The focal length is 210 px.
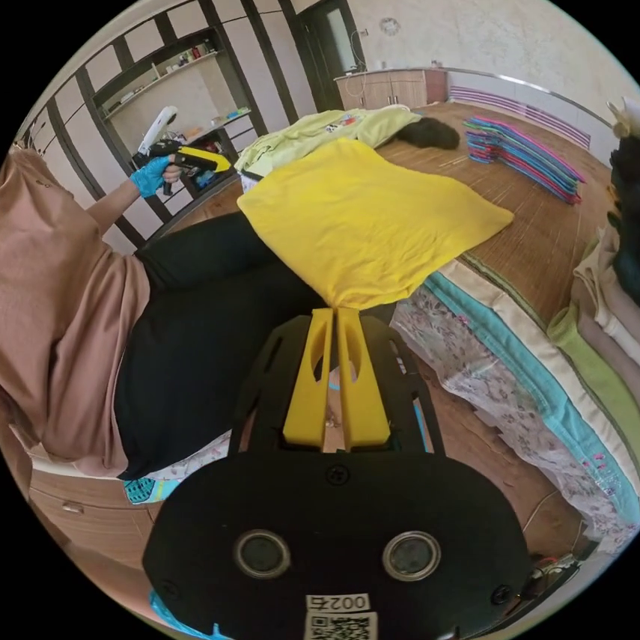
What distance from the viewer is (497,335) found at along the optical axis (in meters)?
0.259

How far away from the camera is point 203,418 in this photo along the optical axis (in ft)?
0.870

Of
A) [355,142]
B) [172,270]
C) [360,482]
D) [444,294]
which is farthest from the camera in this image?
[355,142]

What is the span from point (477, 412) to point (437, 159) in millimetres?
962

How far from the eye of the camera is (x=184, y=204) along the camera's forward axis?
2950 mm

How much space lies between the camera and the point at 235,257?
44.7 centimetres

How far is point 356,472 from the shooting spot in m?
0.046

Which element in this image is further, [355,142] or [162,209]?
[162,209]

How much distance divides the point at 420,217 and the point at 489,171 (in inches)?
16.60

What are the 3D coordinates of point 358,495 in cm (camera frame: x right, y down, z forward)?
(0.8, 4.4, 4.1)

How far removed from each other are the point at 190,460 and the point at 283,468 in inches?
16.90

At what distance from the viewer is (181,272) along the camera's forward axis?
40.8 centimetres

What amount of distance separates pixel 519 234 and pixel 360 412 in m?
0.496

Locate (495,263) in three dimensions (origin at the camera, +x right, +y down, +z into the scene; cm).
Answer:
(30.3, -9.6, 27.5)

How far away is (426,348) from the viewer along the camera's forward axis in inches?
21.63

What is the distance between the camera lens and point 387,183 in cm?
41.8

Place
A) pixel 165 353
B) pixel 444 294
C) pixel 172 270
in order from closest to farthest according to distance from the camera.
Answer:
1. pixel 165 353
2. pixel 444 294
3. pixel 172 270

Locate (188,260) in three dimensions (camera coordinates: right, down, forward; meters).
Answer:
(-0.299, -0.129, 0.413)

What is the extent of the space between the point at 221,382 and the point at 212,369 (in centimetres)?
2.2

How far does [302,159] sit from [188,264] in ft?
1.545

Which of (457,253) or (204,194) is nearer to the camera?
(457,253)

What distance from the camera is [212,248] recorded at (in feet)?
1.415

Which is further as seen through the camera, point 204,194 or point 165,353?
point 204,194
